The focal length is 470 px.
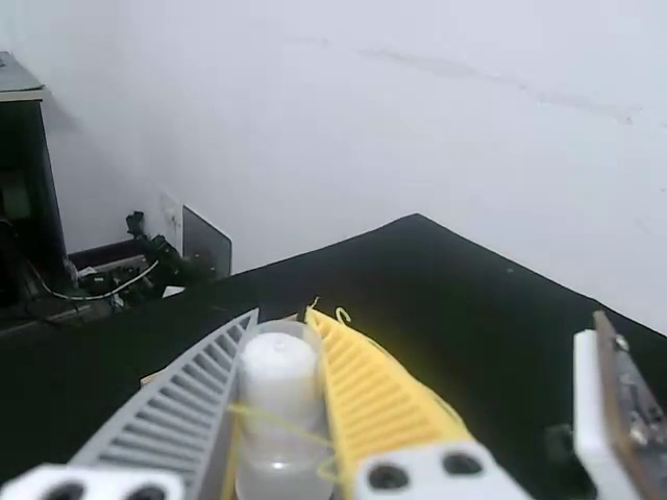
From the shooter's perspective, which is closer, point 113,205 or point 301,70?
point 301,70

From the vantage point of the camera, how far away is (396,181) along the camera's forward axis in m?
0.829

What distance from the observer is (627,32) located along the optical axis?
527mm

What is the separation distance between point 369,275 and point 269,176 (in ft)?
1.704

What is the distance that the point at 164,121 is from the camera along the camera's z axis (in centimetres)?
138.9

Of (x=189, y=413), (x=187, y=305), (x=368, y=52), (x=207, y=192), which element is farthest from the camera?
(x=207, y=192)

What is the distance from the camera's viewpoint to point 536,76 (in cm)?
61.2

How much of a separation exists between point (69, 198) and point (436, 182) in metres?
1.418

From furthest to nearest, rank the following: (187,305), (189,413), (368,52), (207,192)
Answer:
(207,192), (368,52), (187,305), (189,413)

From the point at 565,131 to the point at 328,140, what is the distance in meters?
0.437

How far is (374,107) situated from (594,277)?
1.415 feet

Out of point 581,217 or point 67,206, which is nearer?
point 581,217

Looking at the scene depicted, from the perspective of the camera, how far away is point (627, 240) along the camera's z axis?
583 mm

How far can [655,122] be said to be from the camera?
1.744ft

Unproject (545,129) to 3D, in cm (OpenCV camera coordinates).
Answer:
(29.5, -14.9, 62.3)

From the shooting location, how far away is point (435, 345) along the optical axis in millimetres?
538

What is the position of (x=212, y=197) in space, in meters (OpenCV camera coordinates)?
(-0.303, -0.130, 1.329)

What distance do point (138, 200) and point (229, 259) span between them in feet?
1.664

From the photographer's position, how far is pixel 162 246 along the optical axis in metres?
1.696

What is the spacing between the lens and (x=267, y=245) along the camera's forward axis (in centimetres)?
121.3

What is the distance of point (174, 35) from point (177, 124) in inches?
9.24

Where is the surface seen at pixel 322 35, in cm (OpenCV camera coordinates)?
(0.4, -37.4, 85.5)
